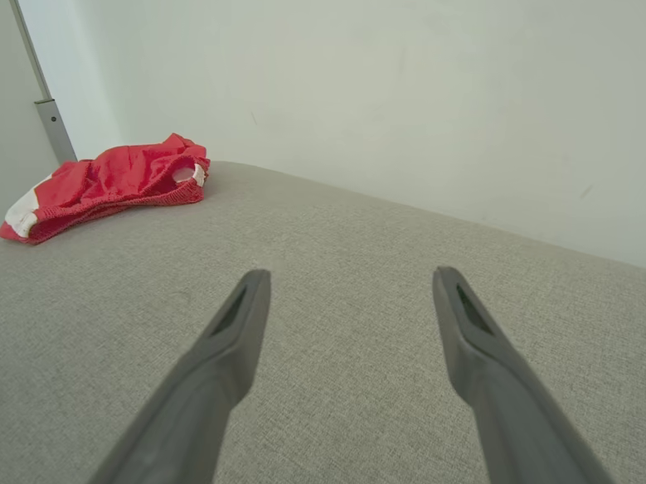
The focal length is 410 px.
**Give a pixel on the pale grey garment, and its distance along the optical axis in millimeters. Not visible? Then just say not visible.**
not visible

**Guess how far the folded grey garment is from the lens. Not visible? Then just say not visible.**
not visible

**pixel 174,251 vs the garment, which is further away
Not visible? Then just say not visible.**
The garment sits farther back.

